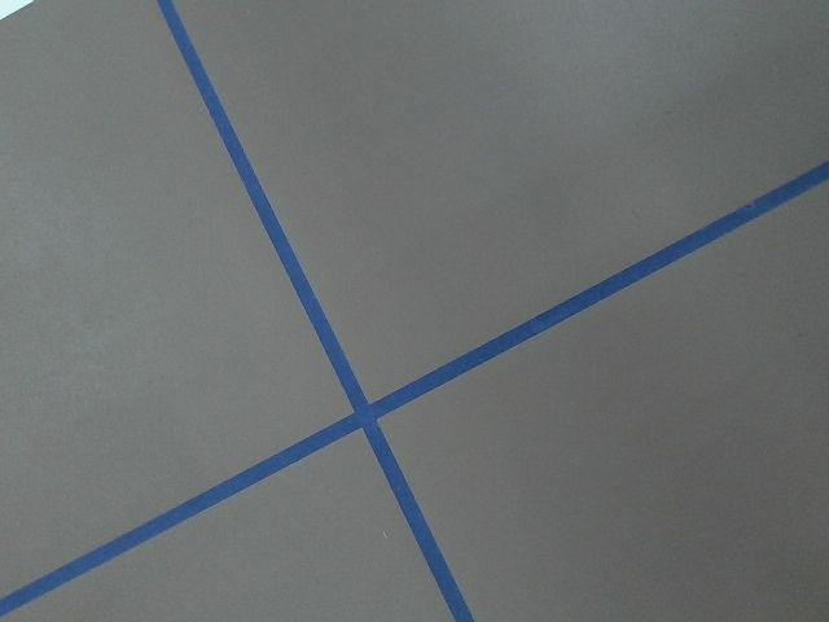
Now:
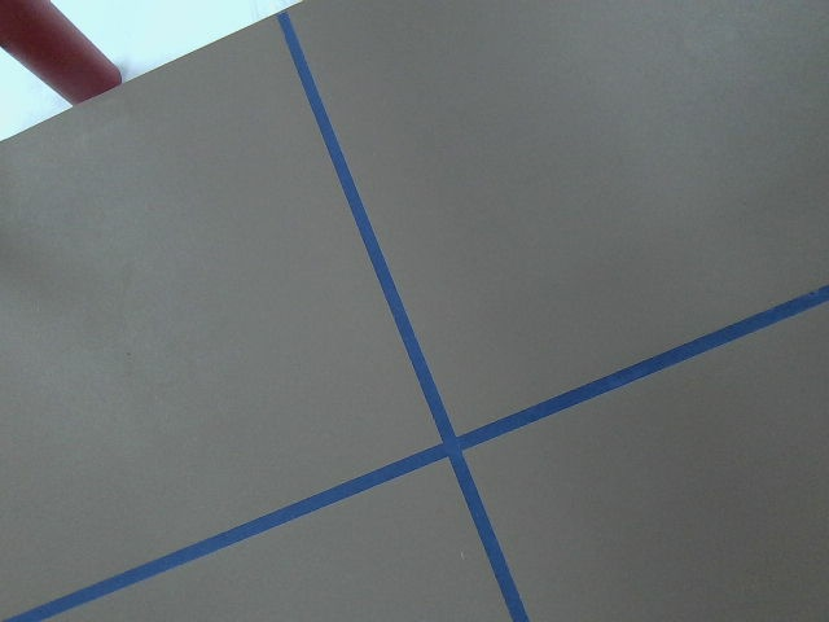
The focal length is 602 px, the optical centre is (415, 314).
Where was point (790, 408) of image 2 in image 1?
[734, 335]
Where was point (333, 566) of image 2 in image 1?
[241, 565]
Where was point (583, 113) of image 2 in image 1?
[485, 25]
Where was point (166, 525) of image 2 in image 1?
[48, 538]
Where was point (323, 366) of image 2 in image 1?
[212, 339]
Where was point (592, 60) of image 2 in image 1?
out of view
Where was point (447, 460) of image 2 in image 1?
[361, 431]
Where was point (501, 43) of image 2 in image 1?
out of view
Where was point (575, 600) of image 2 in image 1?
[514, 572]
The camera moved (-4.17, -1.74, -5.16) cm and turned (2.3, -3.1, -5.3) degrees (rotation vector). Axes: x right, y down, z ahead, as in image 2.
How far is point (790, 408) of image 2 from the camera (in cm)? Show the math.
Same point in image 1: (734, 335)
Lens distortion: small
Corrected for the turn = (734, 335) rotated by (-2.3, 3.1, 5.3) degrees = (773, 392)
Shift in x = 773 - 790 = -17 px
Pixels from centre = 773 - 415 = 358 px
Depth = (focal length * move right - pixels from centre * move ahead) / shift = (602 * (-4.17) - 358 * (-5.16)) / (-17) = (-2510.34 - (-1847.28)) / (-17) = -663.06 / (-17) = 39.0 cm
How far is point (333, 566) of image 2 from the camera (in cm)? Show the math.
Same point in image 1: (241, 565)
Lens distortion: small
Corrected for the turn = (241, 565) rotated by (-2.3, 3.1, 5.3) degrees = (250, 574)
Shift in x = 250 - 333 = -83 px
Pixels from centre = 250 - 415 = -165 px
Depth = (focal length * move right - pixels from centre * move ahead) / shift = (602 * (-4.17) - (-165) * (-5.16)) / (-83) = (-2510.34 - 851.4) / (-83) = -3361.74 / (-83) = 40.5 cm
